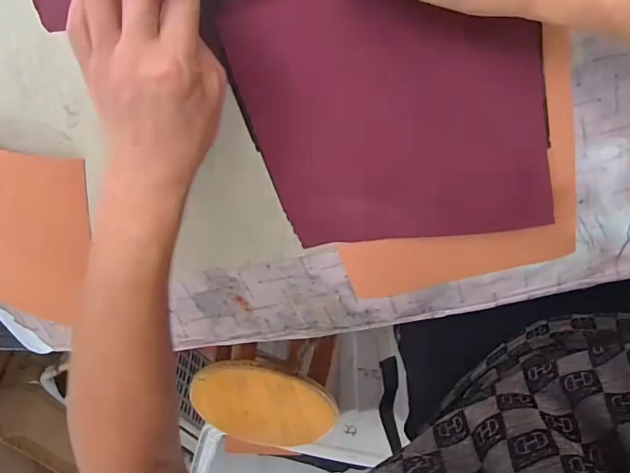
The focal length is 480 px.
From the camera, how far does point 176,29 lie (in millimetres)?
249

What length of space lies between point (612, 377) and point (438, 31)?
0.822 feet

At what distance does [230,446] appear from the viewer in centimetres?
121.6

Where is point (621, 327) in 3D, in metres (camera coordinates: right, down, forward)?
(0.297, 0.100, 0.397)

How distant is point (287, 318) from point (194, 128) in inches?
10.18

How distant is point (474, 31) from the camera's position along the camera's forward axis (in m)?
0.288

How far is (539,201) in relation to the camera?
35.3cm

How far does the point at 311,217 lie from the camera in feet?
1.324

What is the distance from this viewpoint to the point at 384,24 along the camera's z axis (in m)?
0.294

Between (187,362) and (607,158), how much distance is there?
64.51 inches

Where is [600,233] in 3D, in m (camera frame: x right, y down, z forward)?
(0.264, 0.002, 0.388)

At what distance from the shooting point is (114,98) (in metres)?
0.252

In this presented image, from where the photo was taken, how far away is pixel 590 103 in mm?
320

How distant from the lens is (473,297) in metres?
0.444

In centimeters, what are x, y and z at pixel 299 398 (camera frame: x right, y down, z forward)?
(-3.9, 29.5, 84.5)

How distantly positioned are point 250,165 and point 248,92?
63 millimetres
